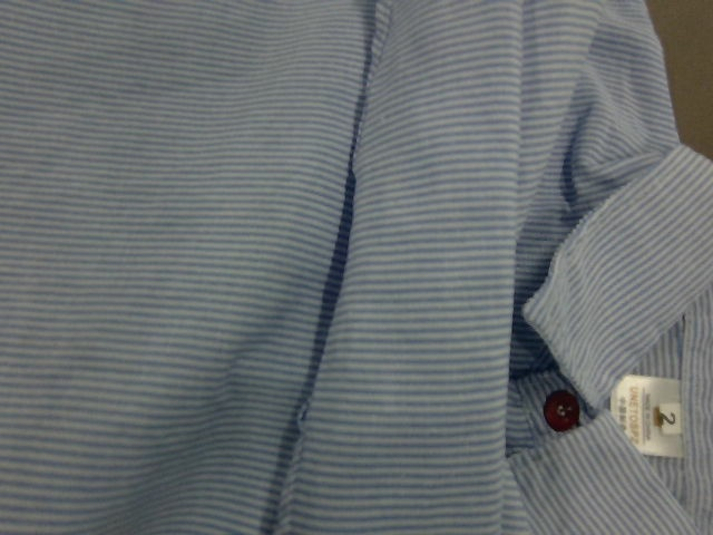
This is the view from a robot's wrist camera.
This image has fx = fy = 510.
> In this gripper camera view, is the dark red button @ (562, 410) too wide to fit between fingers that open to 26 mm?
no
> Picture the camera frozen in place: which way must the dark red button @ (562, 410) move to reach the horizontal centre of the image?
left
